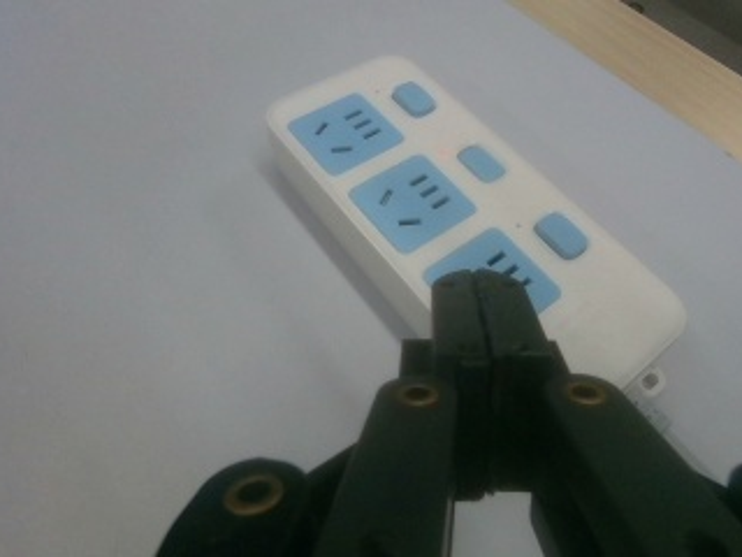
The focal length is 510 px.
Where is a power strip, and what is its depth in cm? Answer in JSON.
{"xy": [402, 198], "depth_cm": 18.4}
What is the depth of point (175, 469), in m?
0.161
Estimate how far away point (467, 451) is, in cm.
8.2
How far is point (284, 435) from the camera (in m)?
0.169
